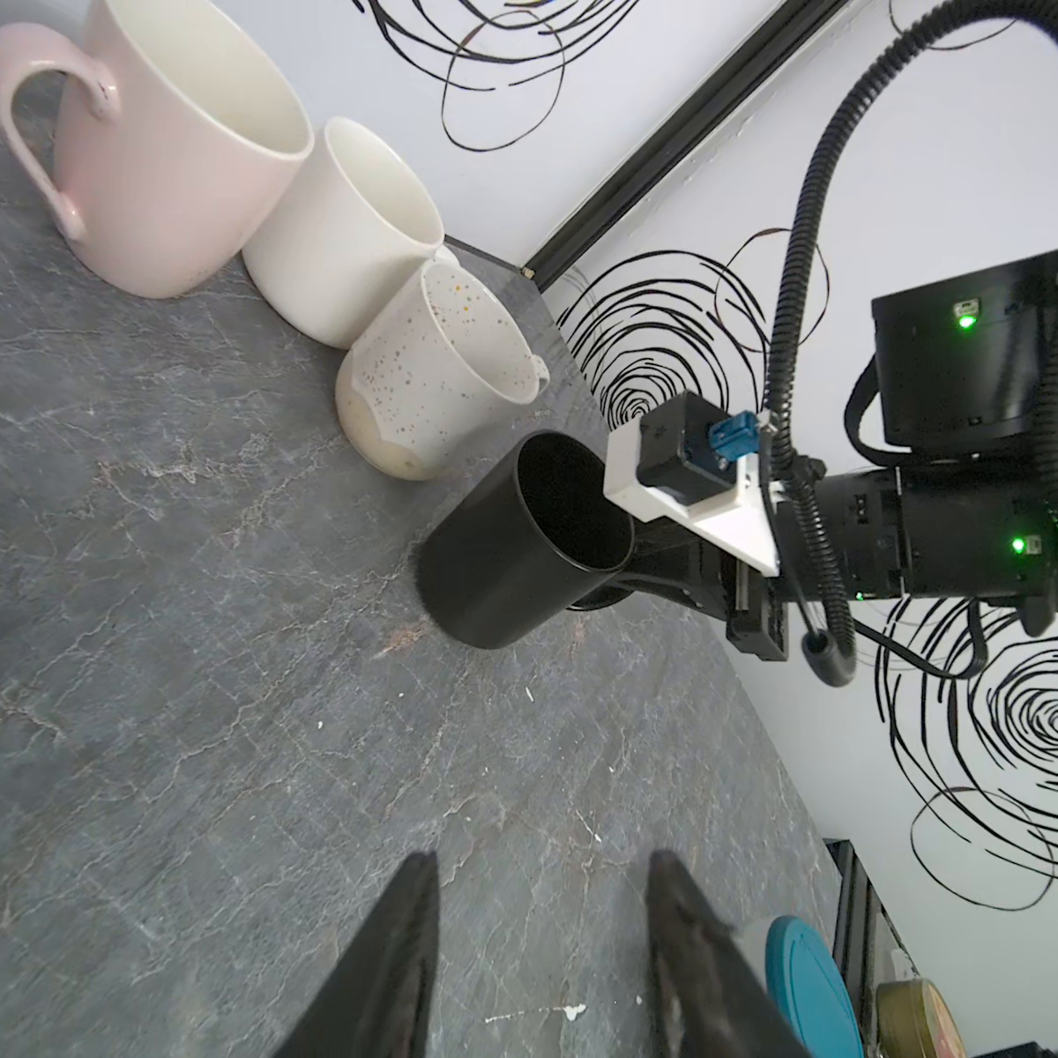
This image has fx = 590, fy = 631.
| the white mug seen at <440, 368> measured length | 12.1 centimetres |
| the white mug seen at <440, 368> / the black mug seen at <534, 538> distance | 9.6 centimetres |
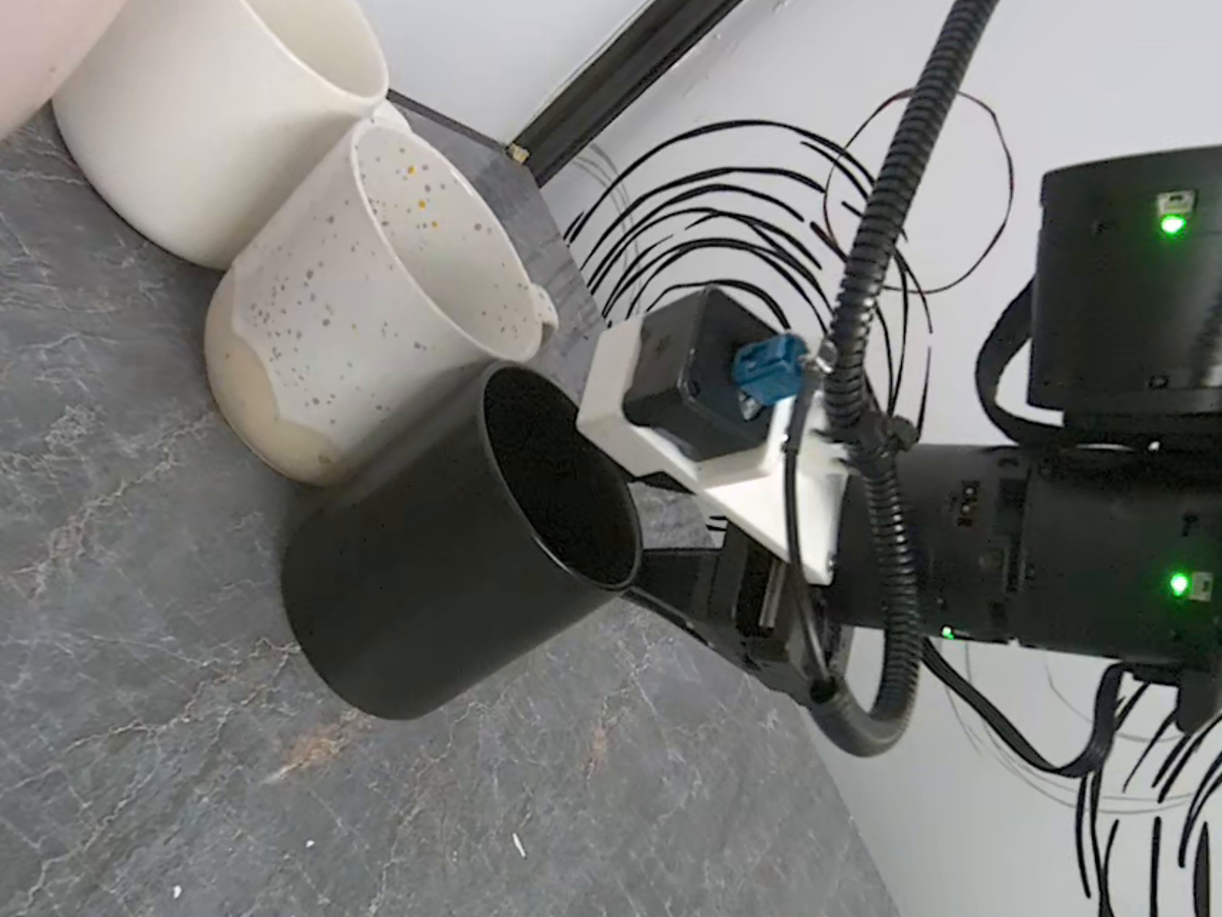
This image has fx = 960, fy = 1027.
| the white mug seen at <377, 293> / the black mug seen at <463, 550> distance | 7.7 centimetres |
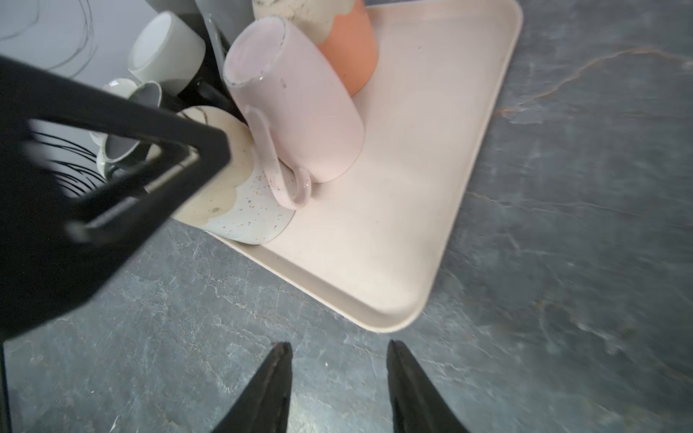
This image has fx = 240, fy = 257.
| the beige plastic tray seen at <359, 248> / the mug seen at <287, 91> distance | 11.8 centimetres |
